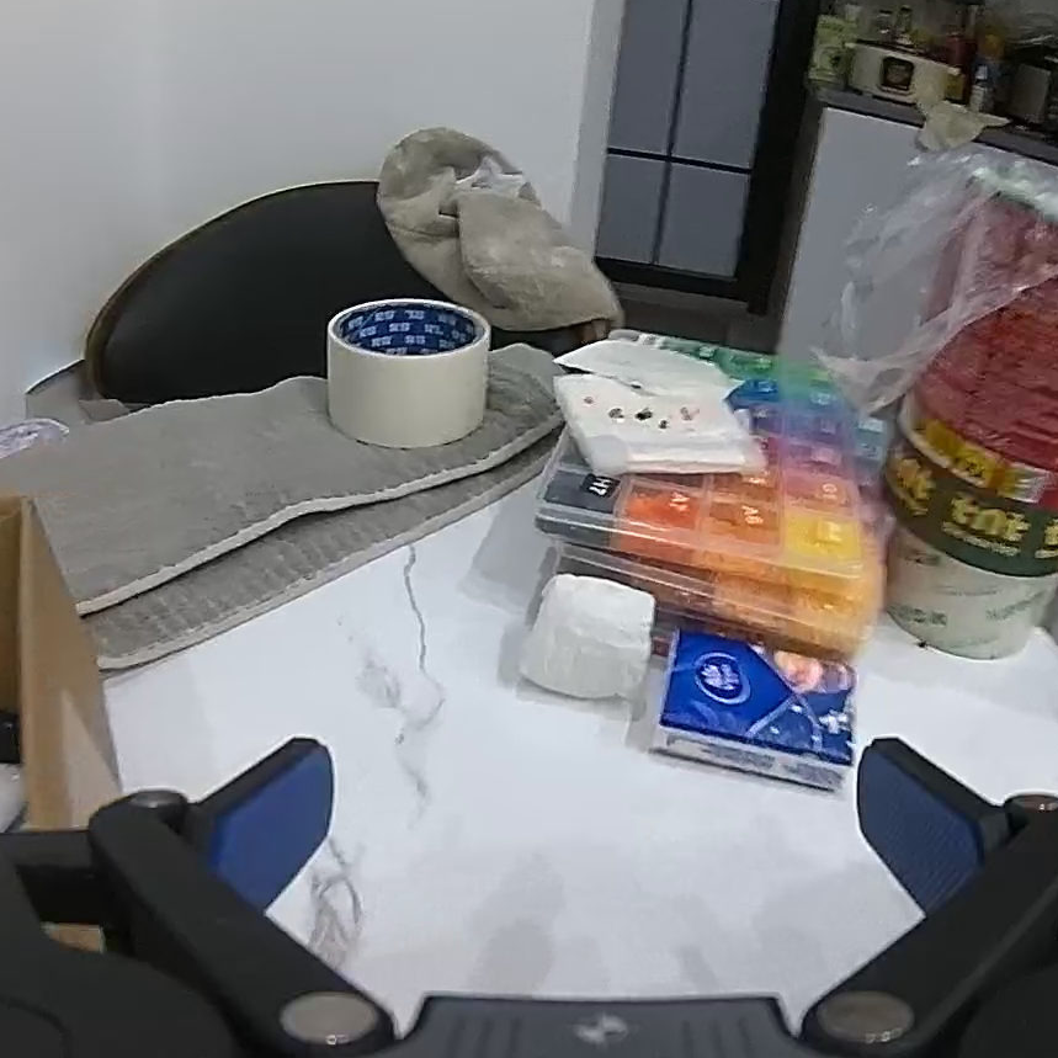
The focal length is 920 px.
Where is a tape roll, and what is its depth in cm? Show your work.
Position in the image: (405, 376)
Opposite edges: (327, 374), (488, 374)
Apparent size = 488 - 327 = 161 px
Actual size ≈ 8.3 cm
Depth = focal length × actual size / apparent size = 920 × 8.3 / 161 = 47.4 cm
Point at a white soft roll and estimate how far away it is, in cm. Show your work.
Position in the image: (590, 634)
Opposite edges: (529, 625), (650, 653)
Apparent size = √((650 - 529)² + (653 - 625)²) = 124 px
Actual size ≈ 4.5 cm
Depth = focal length × actual size / apparent size = 920 × 4.5 / 124 = 33.4 cm
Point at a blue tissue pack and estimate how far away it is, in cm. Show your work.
Position in the image: (754, 702)
Opposite edges: (662, 685), (851, 730)
Apparent size = √((851 - 662)² + (730 - 685)²) = 194 px
Actual size ≈ 7.0 cm
Depth = focal length × actual size / apparent size = 920 × 7.0 / 194 = 33.2 cm
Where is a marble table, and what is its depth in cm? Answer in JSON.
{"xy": [538, 856], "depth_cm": 28.0}
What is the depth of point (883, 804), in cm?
12.6
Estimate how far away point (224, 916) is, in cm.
7.1
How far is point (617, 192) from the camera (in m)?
2.564
